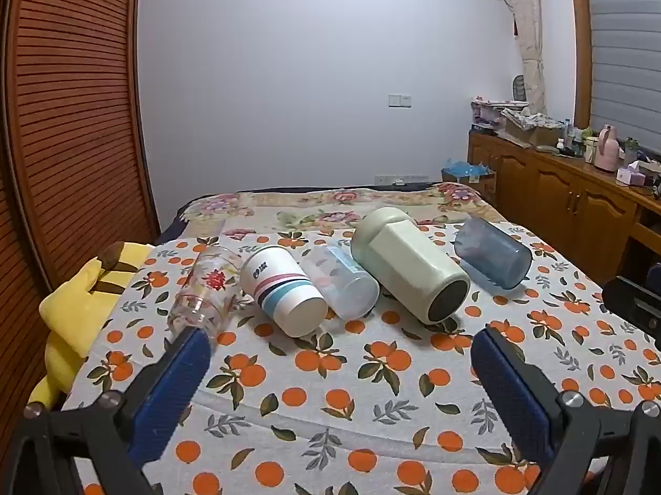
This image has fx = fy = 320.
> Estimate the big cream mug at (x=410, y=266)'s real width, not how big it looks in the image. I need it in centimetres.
Around 7.5 centimetres.
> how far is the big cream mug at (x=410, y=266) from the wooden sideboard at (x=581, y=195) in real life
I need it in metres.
Around 1.503 metres.
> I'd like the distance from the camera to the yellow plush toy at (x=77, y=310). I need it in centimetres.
Around 41.3 centimetres.
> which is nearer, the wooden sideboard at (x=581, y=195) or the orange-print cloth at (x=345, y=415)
The orange-print cloth.
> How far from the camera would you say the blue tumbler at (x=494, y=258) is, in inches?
Around 15.0 inches.
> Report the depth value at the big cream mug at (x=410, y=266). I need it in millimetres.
Around 330 millimetres.
